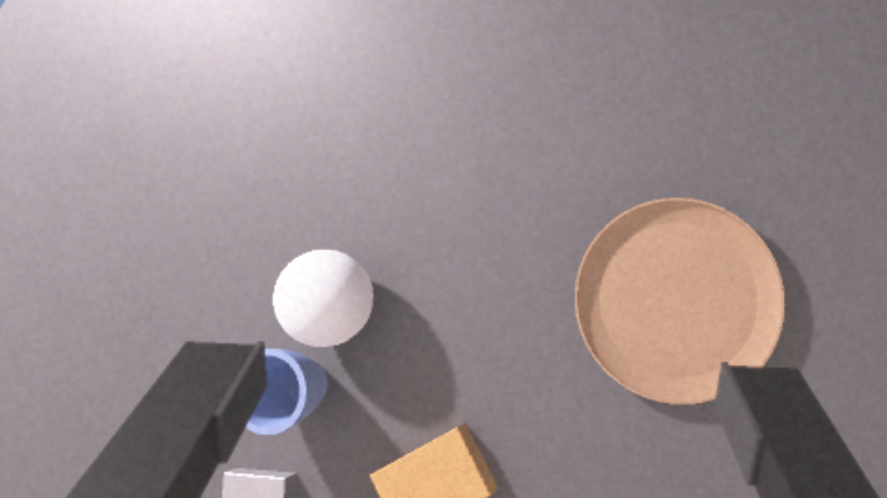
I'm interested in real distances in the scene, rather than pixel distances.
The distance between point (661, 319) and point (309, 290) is 23.2 centimetres.
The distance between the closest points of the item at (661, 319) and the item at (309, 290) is 13.9 centimetres.
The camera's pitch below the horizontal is 71 degrees.
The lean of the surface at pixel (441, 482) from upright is 90 degrees.
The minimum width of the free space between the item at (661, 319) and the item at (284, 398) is 18.3 centimetres.
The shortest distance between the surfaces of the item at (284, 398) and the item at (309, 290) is 0.9 centimetres.
